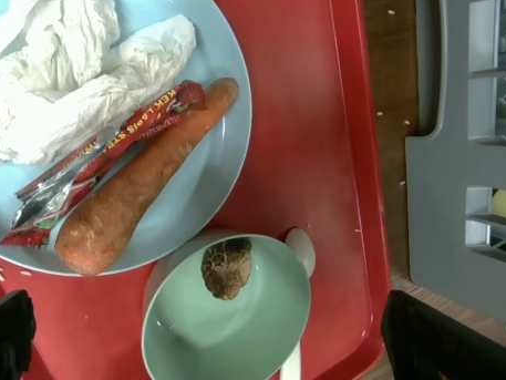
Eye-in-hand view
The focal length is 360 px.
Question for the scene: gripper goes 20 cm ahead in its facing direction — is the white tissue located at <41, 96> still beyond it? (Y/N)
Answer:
N
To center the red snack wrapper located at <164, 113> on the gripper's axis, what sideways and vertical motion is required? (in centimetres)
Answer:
2.2 cm to the left; 2.6 cm up
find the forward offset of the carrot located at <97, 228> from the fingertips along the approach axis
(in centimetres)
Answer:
8.7 cm
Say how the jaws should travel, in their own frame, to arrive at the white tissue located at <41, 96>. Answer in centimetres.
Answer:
7.5 cm to the left; 3.6 cm up; 8.9 cm forward
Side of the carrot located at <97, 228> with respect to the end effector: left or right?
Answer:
left
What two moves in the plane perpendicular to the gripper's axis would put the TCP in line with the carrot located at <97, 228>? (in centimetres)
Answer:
5.9 cm to the left; 3.3 cm down
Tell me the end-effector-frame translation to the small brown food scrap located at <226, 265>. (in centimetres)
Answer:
1.0 cm to the right; 8.1 cm down; 11.8 cm forward
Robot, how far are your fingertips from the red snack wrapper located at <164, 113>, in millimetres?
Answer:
104 mm
